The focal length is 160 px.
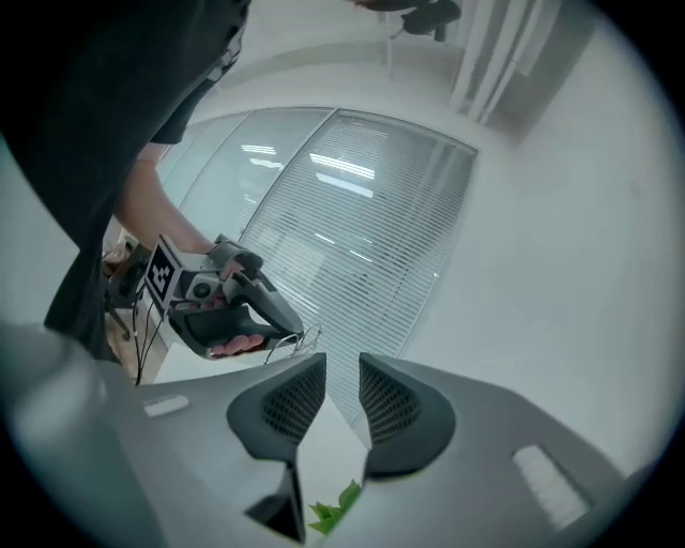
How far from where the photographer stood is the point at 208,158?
3.878ft

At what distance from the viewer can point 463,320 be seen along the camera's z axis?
0.534 meters

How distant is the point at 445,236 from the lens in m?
0.689

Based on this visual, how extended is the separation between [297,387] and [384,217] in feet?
2.649

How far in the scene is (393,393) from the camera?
2.72 inches

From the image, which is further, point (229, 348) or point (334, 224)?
point (334, 224)

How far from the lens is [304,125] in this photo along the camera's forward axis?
3.366 ft

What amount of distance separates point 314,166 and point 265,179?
35.3cm

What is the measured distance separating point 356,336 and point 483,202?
2.950 ft

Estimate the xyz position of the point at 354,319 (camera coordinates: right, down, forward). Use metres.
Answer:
(0.056, 0.212, 0.709)

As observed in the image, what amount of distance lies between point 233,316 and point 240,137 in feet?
6.530

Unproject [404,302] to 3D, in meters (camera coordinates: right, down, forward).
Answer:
(0.272, 0.132, 0.680)

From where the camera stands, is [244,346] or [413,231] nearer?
[244,346]

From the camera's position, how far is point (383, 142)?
0.863 m

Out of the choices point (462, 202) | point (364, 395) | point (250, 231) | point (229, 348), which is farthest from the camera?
point (250, 231)

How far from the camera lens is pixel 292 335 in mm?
170

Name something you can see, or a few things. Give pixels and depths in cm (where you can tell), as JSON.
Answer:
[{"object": "slatted blind", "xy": [343, 236], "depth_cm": 79.4}, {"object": "glasses", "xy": [294, 341]}]

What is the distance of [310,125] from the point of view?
1009mm
